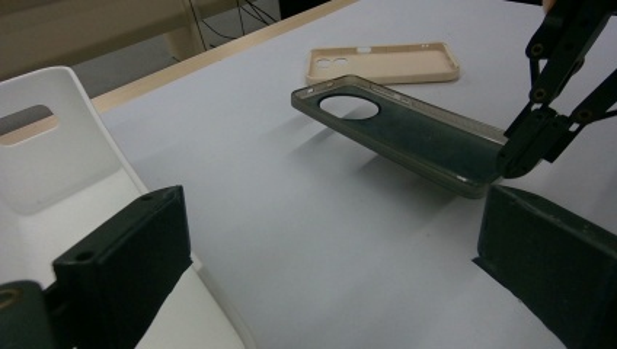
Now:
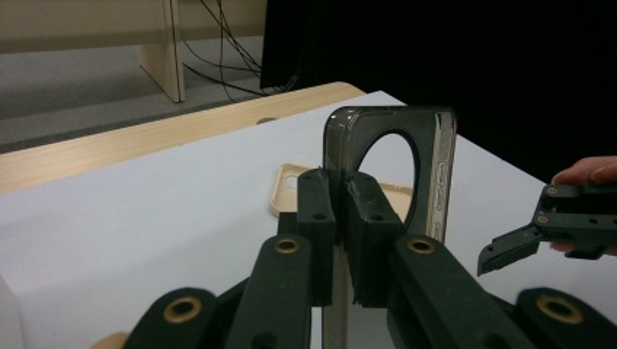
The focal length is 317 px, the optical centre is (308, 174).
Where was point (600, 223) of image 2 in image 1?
moved
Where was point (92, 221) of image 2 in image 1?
[164, 118]
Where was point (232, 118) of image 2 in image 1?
[260, 39]
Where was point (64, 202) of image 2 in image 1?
[140, 111]
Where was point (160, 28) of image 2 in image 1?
[181, 11]
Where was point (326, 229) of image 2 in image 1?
on the gripper
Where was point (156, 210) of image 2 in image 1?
[212, 102]
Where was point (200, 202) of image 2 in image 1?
[246, 92]
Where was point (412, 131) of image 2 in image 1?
moved
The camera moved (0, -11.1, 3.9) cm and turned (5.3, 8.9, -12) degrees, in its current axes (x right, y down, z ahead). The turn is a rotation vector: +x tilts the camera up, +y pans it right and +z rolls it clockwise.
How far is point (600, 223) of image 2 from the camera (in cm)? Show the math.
Match in image 1: it moved, so can't triangulate
Estimated depth ≈ 17.7 cm
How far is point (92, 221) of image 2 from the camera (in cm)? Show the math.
Match in image 1: (164, 118)
Lens distortion: small
Corrected for the turn = (164, 118) rotated by (-5.3, -8.9, 12) degrees = (116, 108)
Shift in y = 108 - 221 = -113 px
Pixels from centre = 108 - 174 = -66 px
Depth = (focal length × move down - pixels from centre × move ahead) / shift = (317 × (-11.1) - (-66) × 3.9) / (-113) = (-3518.7 - (-257.4)) / (-113) = -3261.3 / (-113) = 28.9 cm
